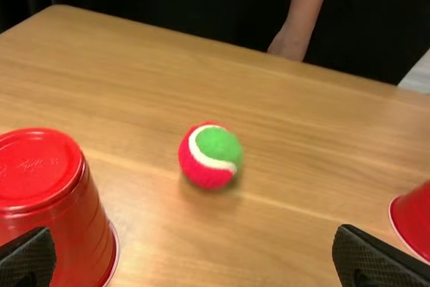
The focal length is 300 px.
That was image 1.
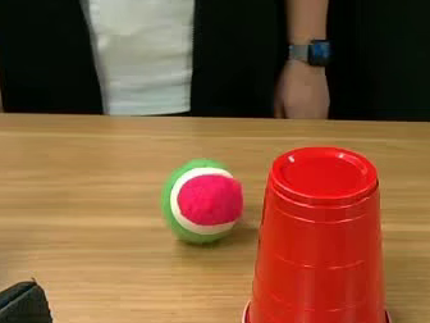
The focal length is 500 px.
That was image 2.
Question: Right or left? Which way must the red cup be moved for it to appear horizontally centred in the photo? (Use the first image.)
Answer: right

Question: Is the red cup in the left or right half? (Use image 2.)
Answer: right

